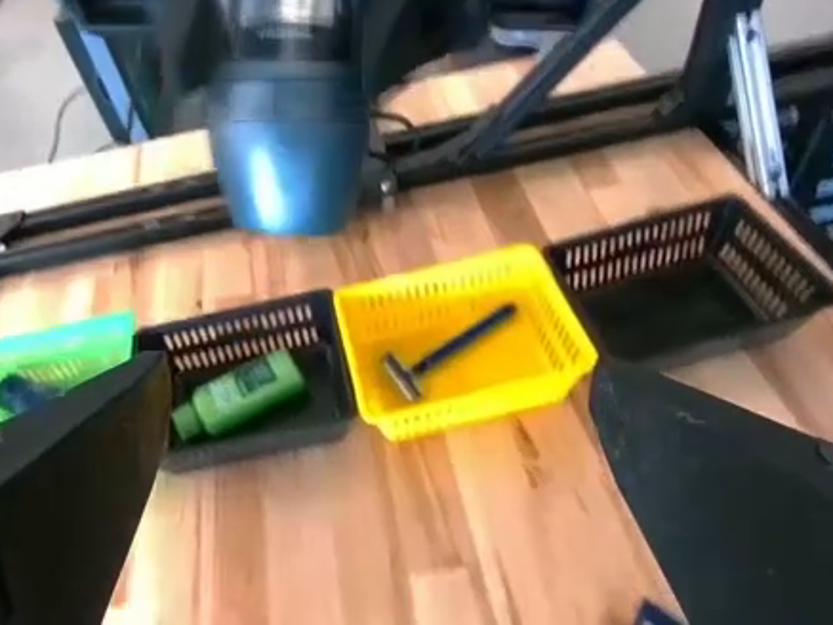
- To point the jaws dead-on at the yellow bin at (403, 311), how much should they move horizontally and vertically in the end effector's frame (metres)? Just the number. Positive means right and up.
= (0.046, -0.124)
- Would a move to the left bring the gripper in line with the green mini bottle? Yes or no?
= yes
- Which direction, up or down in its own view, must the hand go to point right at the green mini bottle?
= down
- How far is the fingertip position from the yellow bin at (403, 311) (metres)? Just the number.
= 0.367
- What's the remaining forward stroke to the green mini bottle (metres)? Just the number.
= 0.297
